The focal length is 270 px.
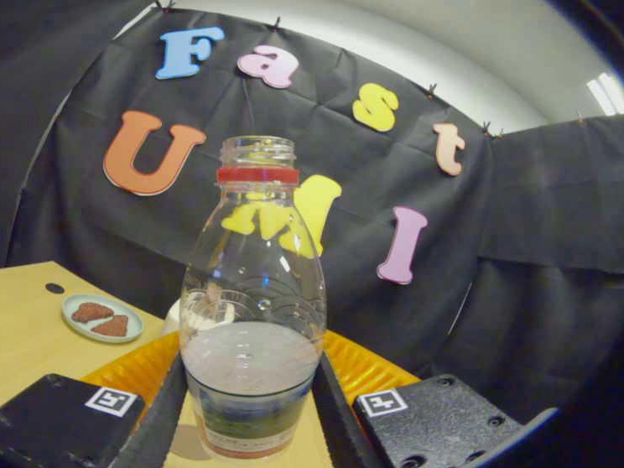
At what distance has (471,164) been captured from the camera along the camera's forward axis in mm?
1096

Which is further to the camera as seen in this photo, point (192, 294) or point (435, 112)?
point (435, 112)

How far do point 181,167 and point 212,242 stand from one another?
79.7 cm

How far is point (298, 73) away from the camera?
35.82 inches

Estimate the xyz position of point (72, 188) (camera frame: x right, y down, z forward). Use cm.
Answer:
(-76.8, -17.1, 63.3)

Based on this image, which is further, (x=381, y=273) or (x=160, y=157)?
(x=381, y=273)

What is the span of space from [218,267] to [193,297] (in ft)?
0.06

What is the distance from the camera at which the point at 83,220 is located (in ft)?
2.13

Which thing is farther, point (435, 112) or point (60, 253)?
point (435, 112)

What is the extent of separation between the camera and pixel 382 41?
111.7cm

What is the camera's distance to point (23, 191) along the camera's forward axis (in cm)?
55.7

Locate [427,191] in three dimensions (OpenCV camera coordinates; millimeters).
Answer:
(461, -181, 1008)

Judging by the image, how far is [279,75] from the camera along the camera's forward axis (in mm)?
888

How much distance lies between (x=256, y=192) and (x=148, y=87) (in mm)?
1042

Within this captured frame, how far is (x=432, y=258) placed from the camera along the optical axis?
38.74 inches

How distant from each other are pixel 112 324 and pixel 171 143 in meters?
0.65

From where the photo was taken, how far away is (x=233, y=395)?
9.0 centimetres

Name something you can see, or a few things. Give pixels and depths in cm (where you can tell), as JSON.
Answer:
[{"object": "orange ribbed round coaster", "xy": [368, 371], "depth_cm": 10.6}, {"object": "clear plastic bottle", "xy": [253, 289]}, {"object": "pale blue saucer", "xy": [102, 317], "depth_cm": 47.3}]
